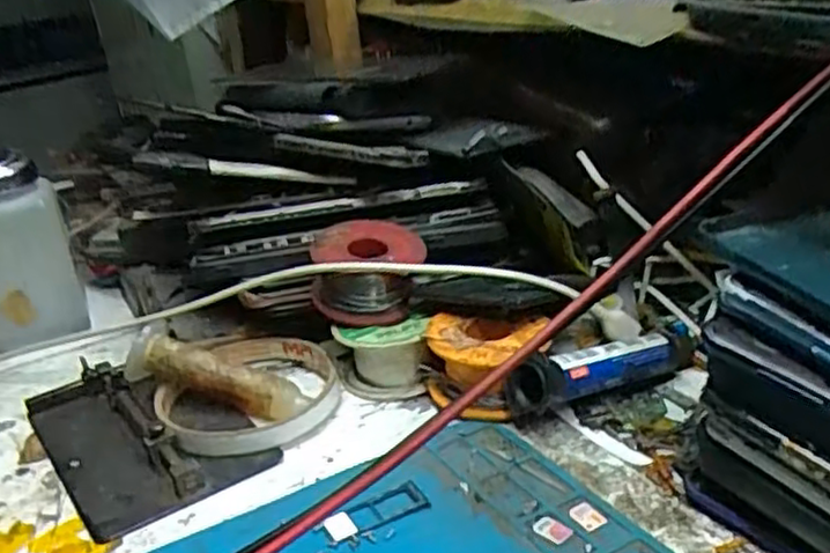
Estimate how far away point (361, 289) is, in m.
0.359
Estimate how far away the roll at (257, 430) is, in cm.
36.4
